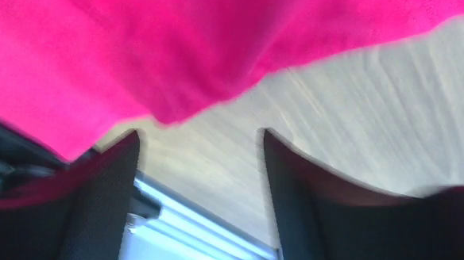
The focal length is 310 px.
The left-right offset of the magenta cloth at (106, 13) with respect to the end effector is 42mm left.
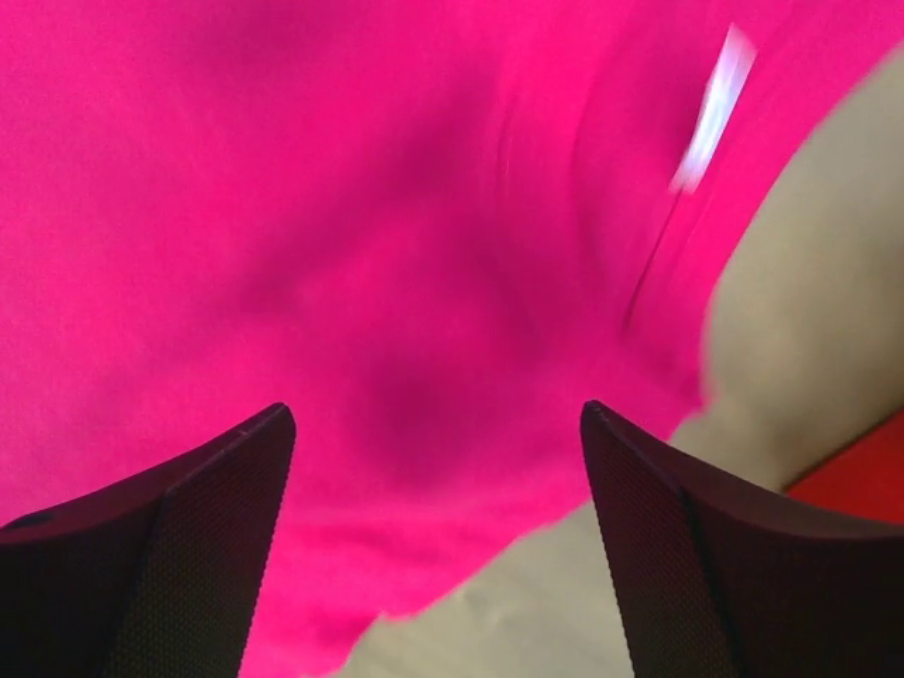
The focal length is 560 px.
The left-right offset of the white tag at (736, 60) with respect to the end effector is 81mm right.
